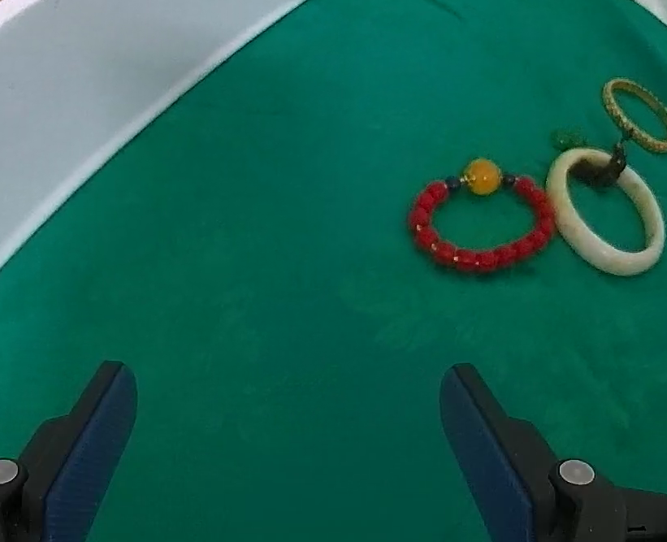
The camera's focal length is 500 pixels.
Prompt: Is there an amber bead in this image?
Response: Yes

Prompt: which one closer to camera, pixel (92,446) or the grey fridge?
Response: No grey fridge in this image

